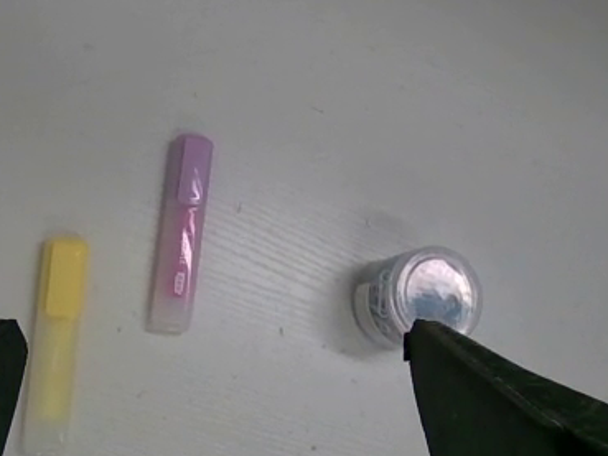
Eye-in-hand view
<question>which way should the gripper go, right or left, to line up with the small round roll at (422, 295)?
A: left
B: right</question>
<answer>B</answer>
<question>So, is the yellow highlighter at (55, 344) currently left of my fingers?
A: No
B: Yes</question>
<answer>B</answer>
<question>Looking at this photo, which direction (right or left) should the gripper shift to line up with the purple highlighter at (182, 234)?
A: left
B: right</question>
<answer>A</answer>
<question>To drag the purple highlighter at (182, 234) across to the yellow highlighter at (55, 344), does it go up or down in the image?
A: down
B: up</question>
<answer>A</answer>
